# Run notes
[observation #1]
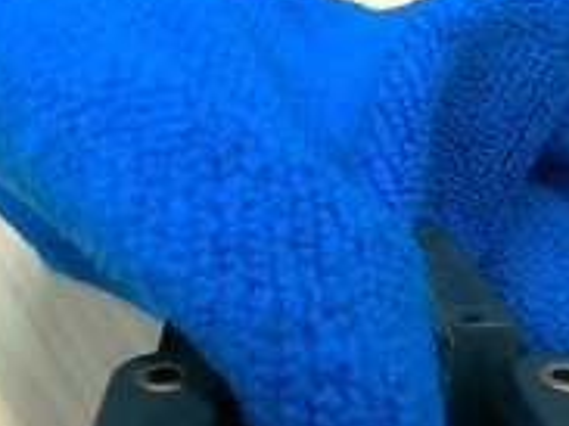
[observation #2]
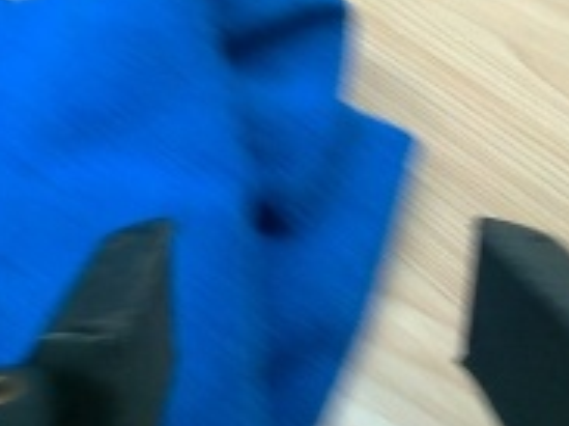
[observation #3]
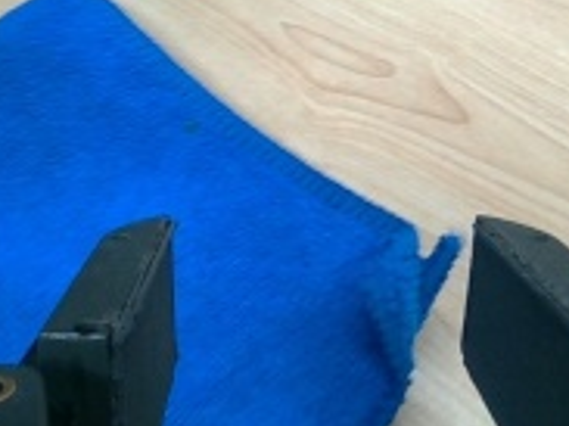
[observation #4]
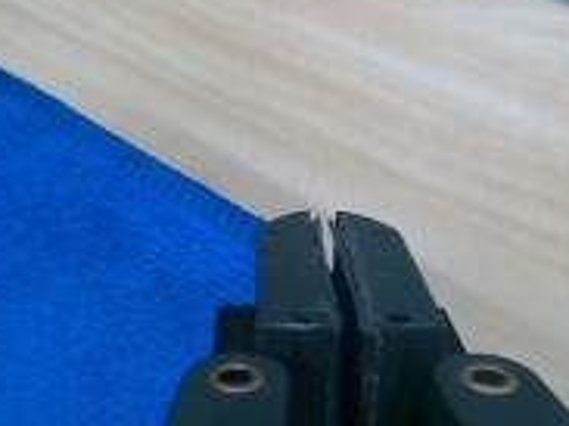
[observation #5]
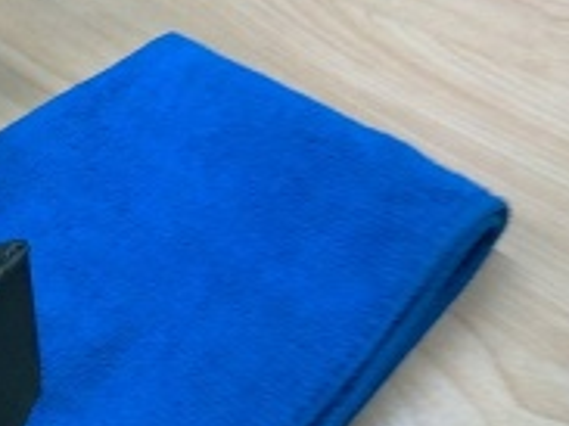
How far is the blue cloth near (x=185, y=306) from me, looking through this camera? Roughly 17.8 cm
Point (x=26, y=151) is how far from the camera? Roughly 21.3 cm
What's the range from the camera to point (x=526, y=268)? Roughly 19.0 cm
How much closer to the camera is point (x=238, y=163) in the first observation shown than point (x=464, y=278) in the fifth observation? 11.4 cm
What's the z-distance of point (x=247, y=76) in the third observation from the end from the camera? Roughly 19.3 cm
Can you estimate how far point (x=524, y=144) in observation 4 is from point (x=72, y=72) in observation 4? Roughly 19.1 cm
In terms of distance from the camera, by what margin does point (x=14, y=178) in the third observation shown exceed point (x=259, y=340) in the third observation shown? Roughly 2.2 cm
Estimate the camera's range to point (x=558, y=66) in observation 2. Roughly 22.9 cm
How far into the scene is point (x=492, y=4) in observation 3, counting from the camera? Roughly 20.8 cm
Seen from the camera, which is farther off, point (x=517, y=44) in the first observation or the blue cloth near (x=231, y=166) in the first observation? Point (x=517, y=44) in the first observation
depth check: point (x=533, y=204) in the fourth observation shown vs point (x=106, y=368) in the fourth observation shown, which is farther Point (x=533, y=204) in the fourth observation shown
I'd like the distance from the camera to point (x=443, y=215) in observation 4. Roughly 23.2 cm
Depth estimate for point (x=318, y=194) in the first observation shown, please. Roughly 7.2 cm
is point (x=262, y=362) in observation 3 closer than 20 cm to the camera Yep
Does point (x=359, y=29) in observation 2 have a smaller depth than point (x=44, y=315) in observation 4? Nope
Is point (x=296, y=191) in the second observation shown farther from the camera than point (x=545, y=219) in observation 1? Yep
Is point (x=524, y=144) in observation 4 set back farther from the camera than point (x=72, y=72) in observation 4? Nope
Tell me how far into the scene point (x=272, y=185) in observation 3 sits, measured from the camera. Roughly 16.6 cm
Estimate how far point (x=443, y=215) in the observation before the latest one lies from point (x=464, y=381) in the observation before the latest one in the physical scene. Roughly 16.6 cm
